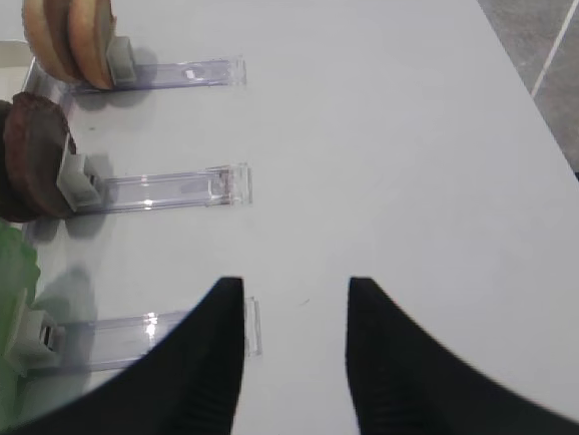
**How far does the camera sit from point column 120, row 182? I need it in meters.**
0.389

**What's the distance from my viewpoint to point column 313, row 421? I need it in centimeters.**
28.7

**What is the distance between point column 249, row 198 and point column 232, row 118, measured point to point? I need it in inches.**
3.8

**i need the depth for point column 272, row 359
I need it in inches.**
12.0

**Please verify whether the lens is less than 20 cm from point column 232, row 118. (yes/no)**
No

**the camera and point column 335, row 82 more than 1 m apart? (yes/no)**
No

